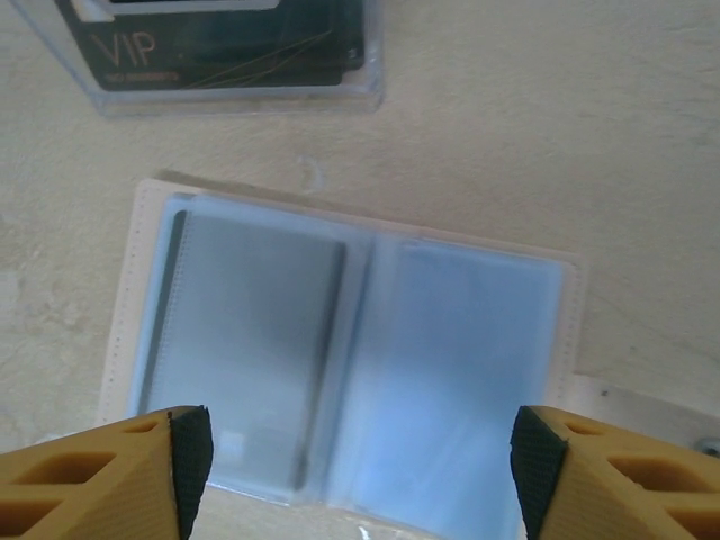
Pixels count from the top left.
Question: Guess how far the card located at (x=248, y=338) is from the lens. Answer in centimeters.
Answer: Looks like 14.9 cm.

Question: Estimate depth: the surface at (x=485, y=289). Answer in centimeters.
Answer: About 15.3 cm.

Question: camera to the surface at (x=394, y=344) distance pls
Answer in centimeters.
Answer: The depth is 15.3 cm.

